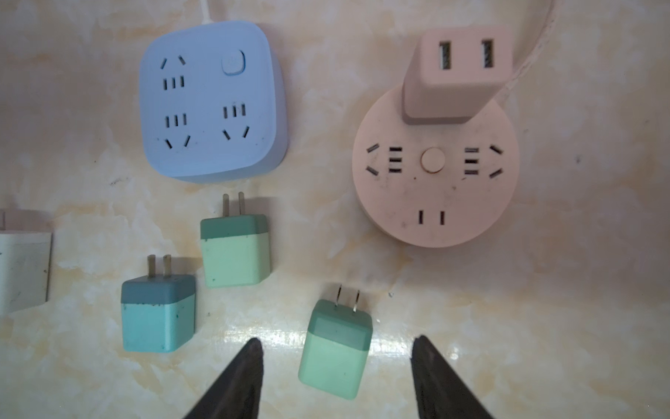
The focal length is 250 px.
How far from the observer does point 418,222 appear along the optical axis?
153 mm

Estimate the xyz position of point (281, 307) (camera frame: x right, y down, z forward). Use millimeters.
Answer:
(-40, 69, 188)

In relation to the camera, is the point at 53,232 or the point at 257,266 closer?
the point at 257,266

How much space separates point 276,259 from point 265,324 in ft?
0.15

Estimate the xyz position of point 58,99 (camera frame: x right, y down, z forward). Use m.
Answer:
(-0.240, -0.089, 0.215)

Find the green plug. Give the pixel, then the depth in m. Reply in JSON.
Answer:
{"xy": [334, 357], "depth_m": 0.157}

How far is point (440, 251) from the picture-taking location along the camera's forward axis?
0.585ft

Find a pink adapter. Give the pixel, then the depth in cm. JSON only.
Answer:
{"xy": [456, 72], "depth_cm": 11.1}

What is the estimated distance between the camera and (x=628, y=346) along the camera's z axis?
6.45 inches

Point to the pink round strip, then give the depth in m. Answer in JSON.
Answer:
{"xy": [435, 172], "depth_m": 0.153}

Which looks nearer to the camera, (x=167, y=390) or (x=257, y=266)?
(x=257, y=266)

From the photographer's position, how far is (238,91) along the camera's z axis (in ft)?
0.55

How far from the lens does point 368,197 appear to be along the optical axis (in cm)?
15.6

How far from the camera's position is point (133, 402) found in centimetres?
19.5

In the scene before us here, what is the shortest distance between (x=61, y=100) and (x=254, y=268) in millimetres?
227

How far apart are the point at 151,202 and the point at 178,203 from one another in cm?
2.4

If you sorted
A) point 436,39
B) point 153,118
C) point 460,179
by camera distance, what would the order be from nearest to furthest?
1. point 436,39
2. point 460,179
3. point 153,118

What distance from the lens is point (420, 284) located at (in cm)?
17.9

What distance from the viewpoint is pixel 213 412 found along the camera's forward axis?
0.06 meters

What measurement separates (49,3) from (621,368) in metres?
0.52
